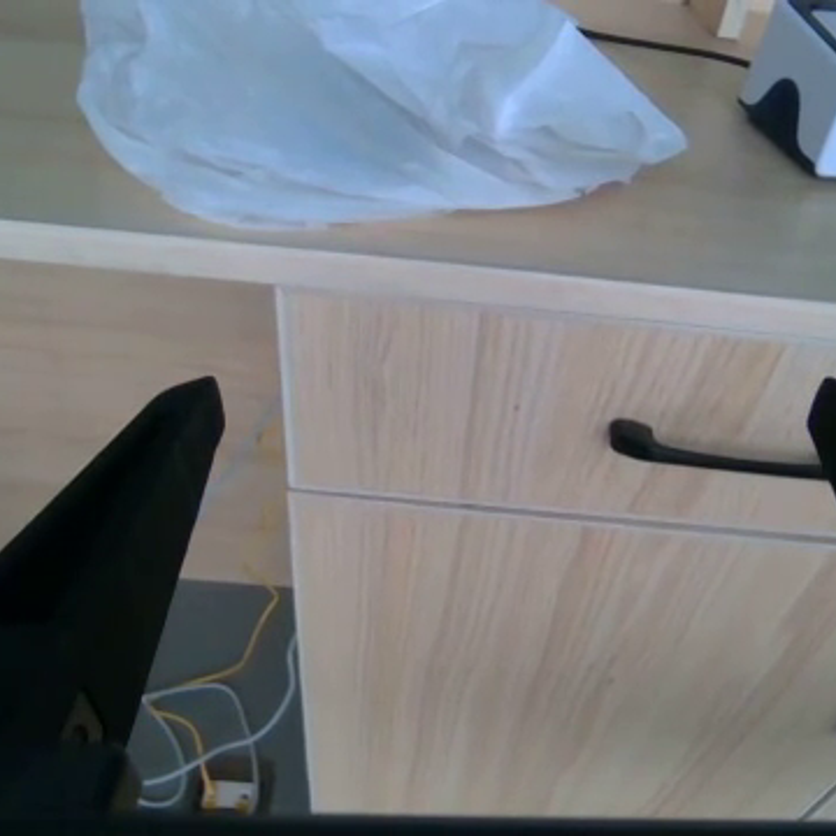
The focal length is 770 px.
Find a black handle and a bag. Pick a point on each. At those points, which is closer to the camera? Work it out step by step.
Black handle: at (718, 463), depth ~ 35.9 cm
Bag: at (363, 105), depth ~ 28.4 cm
Depths: 28.4 < 35.9
Answer: bag
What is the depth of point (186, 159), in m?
0.30
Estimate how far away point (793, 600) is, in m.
0.46
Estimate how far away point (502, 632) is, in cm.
48.9
